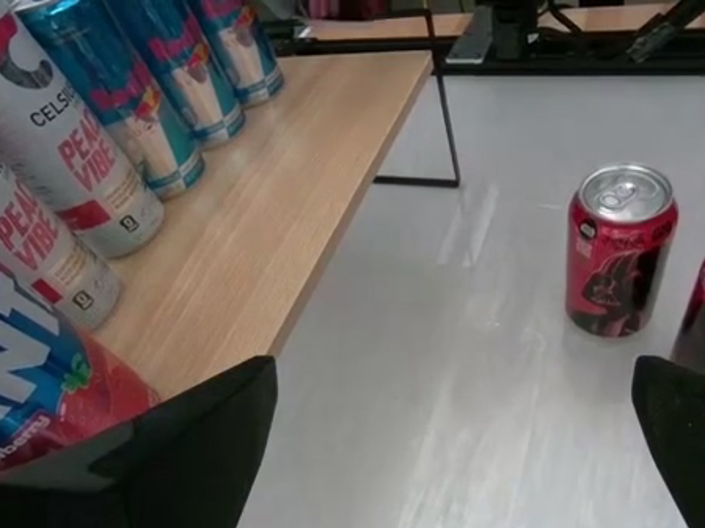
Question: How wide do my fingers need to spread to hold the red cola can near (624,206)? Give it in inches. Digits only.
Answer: 2.3

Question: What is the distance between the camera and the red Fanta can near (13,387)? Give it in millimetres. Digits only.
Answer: 159

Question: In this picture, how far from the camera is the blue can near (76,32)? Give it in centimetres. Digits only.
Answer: 27.6

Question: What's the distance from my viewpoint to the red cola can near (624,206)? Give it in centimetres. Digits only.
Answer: 30.1

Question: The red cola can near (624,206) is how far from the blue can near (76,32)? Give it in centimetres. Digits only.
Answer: 32.5

